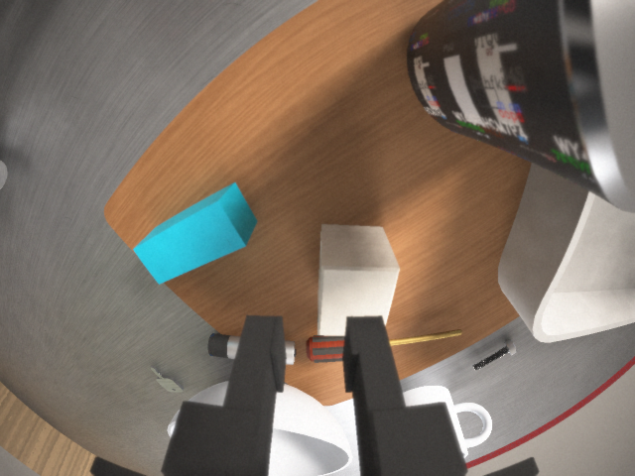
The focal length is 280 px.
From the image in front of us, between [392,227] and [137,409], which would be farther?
[137,409]

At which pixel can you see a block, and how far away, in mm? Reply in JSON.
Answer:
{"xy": [353, 276], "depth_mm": 123}

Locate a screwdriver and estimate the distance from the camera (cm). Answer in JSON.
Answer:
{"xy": [334, 345], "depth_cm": 18.8}

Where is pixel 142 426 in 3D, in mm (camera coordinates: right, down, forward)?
(-296, 320, 341)

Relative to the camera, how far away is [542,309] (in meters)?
0.13

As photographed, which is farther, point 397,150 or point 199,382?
point 199,382

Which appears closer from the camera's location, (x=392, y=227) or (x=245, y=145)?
(x=245, y=145)

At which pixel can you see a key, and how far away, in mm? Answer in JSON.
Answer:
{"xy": [167, 381], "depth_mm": 244}

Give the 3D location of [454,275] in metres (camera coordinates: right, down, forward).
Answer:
(0.094, 0.025, 0.177)

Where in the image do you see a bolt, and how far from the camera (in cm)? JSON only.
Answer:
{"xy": [496, 354], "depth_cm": 21.2}

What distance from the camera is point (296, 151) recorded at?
0.14 meters

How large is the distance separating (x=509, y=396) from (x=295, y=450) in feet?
0.92

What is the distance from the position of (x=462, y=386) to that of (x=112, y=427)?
24.84 inches

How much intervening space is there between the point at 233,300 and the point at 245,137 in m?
0.11

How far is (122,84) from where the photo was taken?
4.71 inches

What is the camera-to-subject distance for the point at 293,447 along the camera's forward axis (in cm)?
25.4

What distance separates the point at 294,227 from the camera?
0.16 m

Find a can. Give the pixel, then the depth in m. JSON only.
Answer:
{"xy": [536, 83], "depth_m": 0.040}

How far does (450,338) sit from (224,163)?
21.3 cm

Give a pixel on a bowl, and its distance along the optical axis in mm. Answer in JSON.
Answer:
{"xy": [290, 445], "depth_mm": 256}

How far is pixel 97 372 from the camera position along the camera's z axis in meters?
0.26

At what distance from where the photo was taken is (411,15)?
105 millimetres

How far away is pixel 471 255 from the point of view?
170 mm
